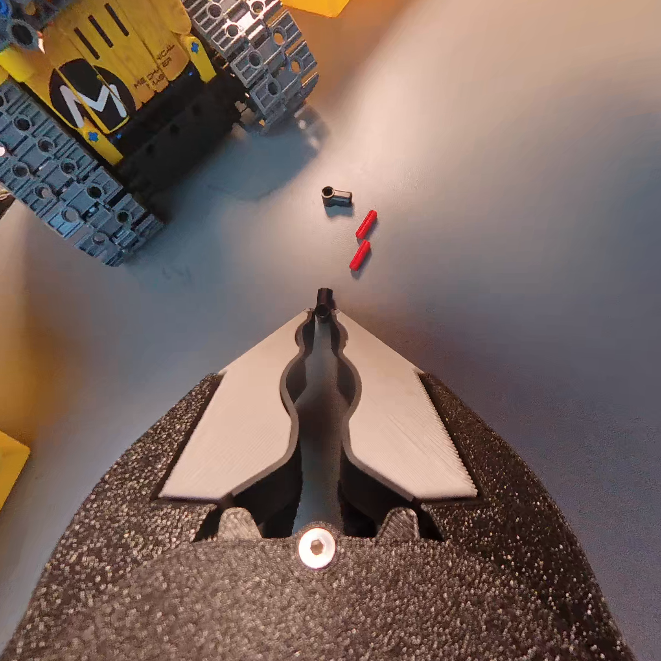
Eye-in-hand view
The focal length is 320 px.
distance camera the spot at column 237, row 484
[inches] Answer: 2.5
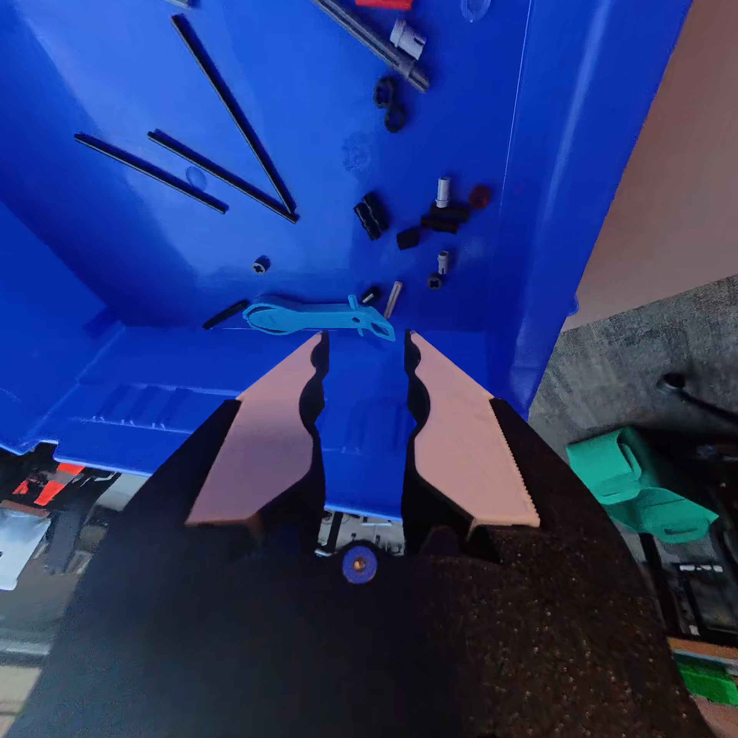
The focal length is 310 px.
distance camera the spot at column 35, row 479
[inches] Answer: 65.4
